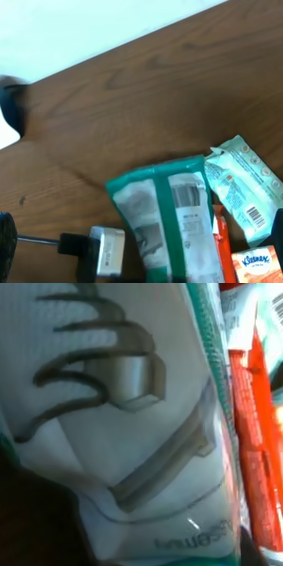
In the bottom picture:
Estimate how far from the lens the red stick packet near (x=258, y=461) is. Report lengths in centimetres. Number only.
12.5
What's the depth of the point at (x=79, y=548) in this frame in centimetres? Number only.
11.3
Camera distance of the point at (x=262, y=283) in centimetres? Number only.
14.6
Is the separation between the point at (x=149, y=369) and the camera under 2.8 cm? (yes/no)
no
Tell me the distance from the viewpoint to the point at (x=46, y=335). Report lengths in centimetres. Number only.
6.2
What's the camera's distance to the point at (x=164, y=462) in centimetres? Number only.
6.5
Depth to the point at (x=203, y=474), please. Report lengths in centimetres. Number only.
6.6
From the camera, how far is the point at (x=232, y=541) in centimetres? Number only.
6.7
